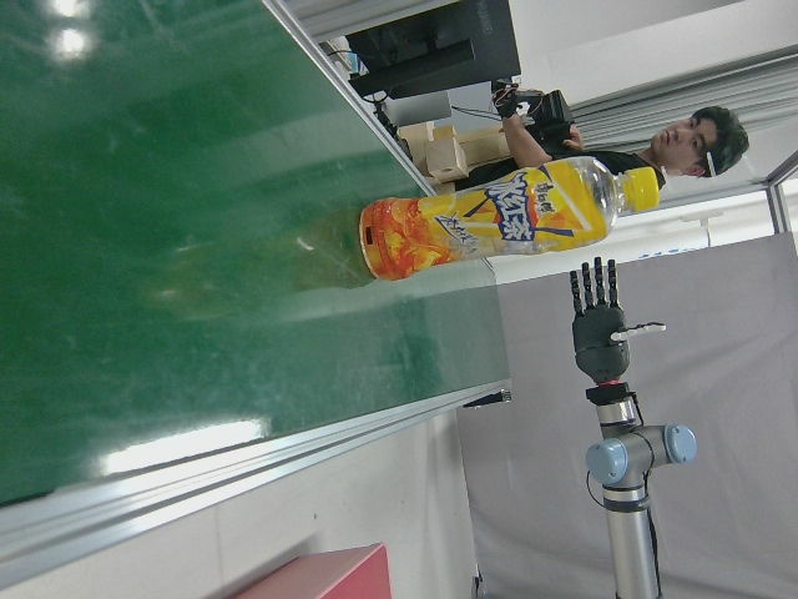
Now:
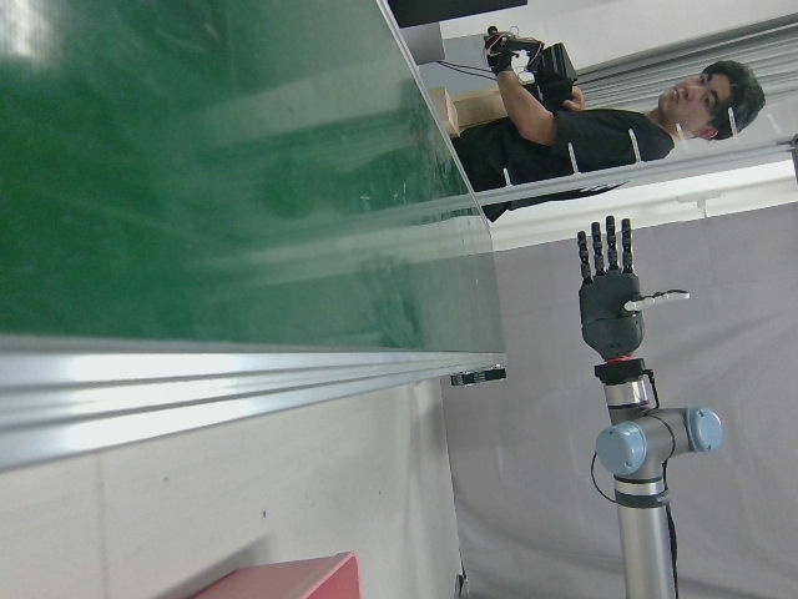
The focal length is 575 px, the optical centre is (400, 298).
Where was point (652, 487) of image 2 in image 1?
[634, 494]
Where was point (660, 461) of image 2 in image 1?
[641, 471]
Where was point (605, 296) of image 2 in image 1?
[594, 327]
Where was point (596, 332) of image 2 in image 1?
[587, 359]
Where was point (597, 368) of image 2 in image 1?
[588, 391]
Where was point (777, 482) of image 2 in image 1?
[760, 489]
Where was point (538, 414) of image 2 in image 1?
[542, 431]
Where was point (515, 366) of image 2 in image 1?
[520, 388]
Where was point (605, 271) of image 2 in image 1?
[594, 306]
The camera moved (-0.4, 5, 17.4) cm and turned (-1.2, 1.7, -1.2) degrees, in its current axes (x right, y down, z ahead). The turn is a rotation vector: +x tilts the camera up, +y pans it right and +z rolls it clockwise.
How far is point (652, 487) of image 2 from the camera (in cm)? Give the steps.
Same point in image 1: (634, 494)
Lens distortion: small
Without the rotation = (634, 494) rotated by (1.2, -1.7, 1.2) degrees = (609, 483)
Disparity in x = 609 - 652 = -43 px
Pixels from centre = 609 - 400 = 209 px
Depth = (focal length * move right - pixels from centre * move ahead) / disparity = (575 * (-0.4) - 209 * 17.4) / (-43) = (-230 - 3636.6) / (-43) = -3866.6 / (-43) = 89.9 cm
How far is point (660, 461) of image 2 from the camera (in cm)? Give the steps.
Same point in image 1: (641, 471)
Lens distortion: small
Without the rotation = (641, 471) rotated by (1.2, -1.7, 1.2) degrees = (616, 461)
Disparity in x = 616 - 660 = -44 px
Pixels from centre = 616 - 400 = 216 px
Depth = (focal length * move right - pixels from centre * move ahead) / disparity = (575 * (-0.4) - 216 * 17.4) / (-44) = (-230 - 3758.4) / (-44) = -3988.4 / (-44) = 90.6 cm
